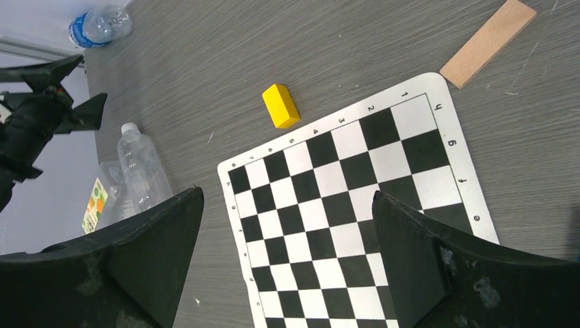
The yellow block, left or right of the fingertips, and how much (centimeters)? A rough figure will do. left: 1 centimeter
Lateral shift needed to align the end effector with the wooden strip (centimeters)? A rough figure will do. right: 17 centimeters
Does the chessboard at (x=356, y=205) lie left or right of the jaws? right
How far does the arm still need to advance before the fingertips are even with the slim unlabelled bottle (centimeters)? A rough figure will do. approx. 23 centimeters
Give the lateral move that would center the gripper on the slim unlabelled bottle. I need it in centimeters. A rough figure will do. left: 25 centimeters
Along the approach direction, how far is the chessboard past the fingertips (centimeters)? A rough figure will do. approx. 10 centimeters
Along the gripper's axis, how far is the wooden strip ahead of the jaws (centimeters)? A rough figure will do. approx. 16 centimeters
